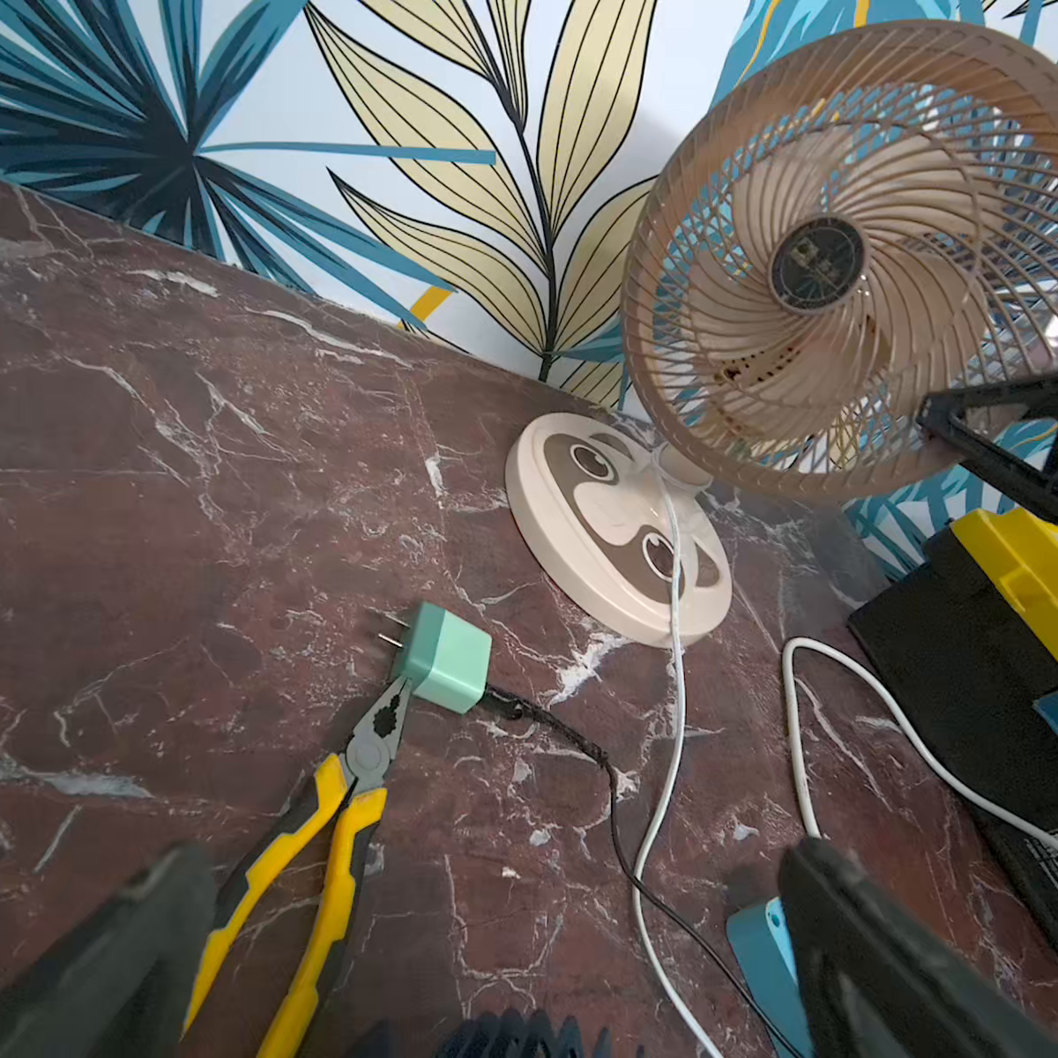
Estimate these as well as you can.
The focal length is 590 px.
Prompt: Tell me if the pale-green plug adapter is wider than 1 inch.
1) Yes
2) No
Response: 1) Yes

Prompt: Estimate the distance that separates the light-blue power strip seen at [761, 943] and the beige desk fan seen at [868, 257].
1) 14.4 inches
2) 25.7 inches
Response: 1) 14.4 inches

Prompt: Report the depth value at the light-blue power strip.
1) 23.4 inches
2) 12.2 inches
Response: 2) 12.2 inches

